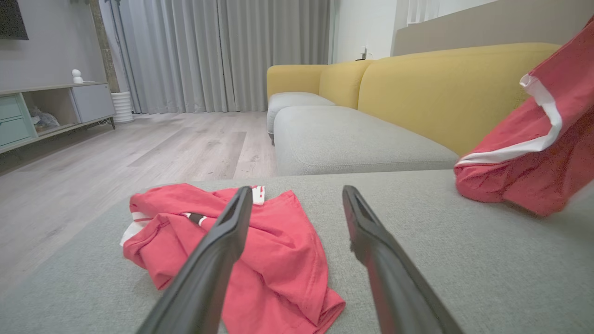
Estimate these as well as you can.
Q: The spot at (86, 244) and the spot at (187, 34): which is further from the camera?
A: the spot at (187, 34)
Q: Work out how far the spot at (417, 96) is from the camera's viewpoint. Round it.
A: roughly 1.0 metres
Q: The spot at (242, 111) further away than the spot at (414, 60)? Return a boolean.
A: true
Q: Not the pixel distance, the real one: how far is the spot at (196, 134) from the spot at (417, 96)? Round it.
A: roughly 2.0 metres
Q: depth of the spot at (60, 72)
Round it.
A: roughly 2.1 metres
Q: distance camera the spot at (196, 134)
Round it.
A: roughly 2.2 metres
